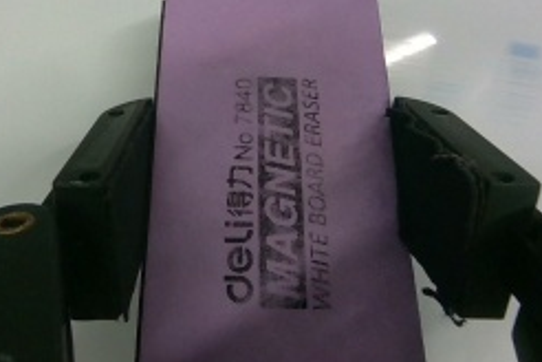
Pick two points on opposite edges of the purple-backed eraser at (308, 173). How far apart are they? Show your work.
Actual size ~ 4.2 cm
Endpoints: (155, 173), (393, 173)
Size in the image = 393 - 155 = 238 px
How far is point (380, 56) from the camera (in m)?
0.096
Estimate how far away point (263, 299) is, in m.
0.076
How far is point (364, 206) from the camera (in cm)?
8.3
